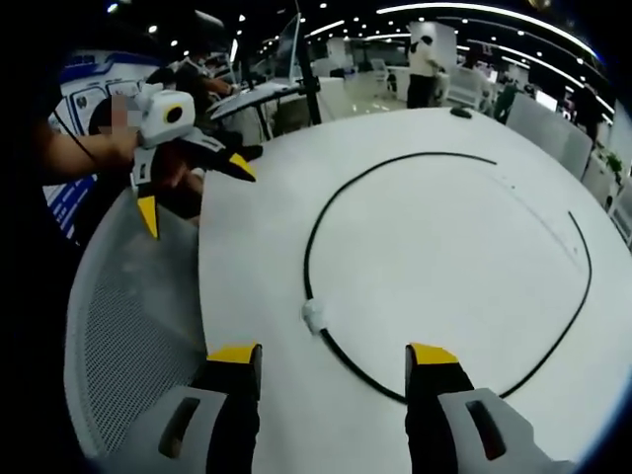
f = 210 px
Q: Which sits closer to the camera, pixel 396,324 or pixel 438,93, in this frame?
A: The closer one is pixel 396,324.
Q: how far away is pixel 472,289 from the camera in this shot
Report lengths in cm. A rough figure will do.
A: About 20cm.
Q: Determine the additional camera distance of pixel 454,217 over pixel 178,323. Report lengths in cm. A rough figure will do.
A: Just about 6cm.
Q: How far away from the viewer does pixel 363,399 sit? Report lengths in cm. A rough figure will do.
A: Around 15cm.
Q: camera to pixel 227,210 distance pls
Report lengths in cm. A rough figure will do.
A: Maybe 35cm.
